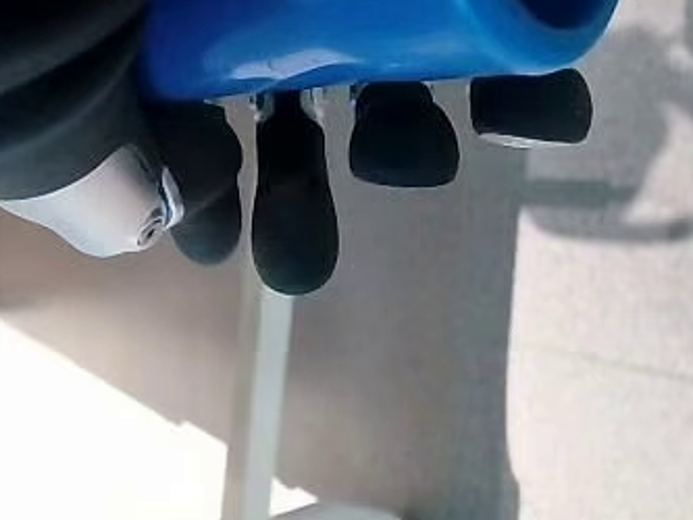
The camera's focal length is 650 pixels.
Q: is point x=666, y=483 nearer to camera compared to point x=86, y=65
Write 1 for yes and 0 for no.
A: 0
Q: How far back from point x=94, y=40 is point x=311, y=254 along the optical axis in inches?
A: approximately 2.5 inches
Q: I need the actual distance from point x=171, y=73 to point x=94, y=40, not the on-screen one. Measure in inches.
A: approximately 1.1 inches
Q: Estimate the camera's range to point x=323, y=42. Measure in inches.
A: approximately 3.0 inches
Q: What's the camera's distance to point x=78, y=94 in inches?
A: approximately 2.9 inches
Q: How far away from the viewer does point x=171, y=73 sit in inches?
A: approximately 3.7 inches
